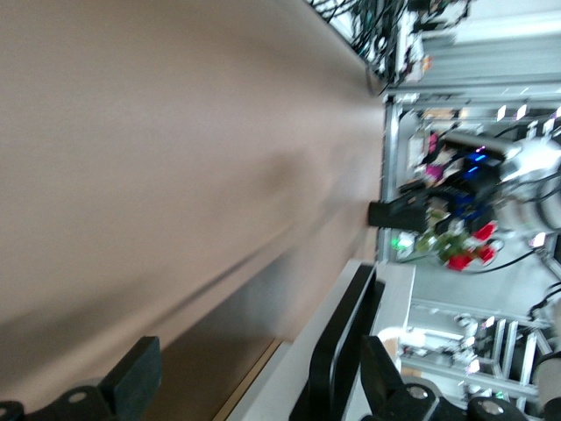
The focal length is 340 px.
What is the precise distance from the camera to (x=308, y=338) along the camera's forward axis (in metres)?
0.29

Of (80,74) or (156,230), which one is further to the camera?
(156,230)

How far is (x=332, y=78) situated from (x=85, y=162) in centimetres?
55.7

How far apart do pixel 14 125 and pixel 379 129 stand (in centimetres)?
129.4

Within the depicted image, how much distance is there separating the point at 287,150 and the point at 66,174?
33.0 cm

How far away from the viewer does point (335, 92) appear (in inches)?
27.14

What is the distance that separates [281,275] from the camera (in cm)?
50.9

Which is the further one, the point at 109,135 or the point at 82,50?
the point at 109,135

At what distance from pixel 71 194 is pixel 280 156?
0.994 ft

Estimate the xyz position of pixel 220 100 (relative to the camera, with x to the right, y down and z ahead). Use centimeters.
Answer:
(-6.0, -10.9, 32.5)

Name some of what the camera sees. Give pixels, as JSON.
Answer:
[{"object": "handle", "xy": [340, 350]}]

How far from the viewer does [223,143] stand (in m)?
0.34

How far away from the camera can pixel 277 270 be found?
19.41 inches

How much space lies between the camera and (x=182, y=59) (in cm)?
27.2

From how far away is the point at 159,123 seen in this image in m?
0.26

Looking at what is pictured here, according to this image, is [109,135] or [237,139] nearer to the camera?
[109,135]

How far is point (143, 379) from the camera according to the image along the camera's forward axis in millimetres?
132

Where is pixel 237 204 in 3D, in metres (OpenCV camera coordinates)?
(-0.050, -0.010, 0.370)
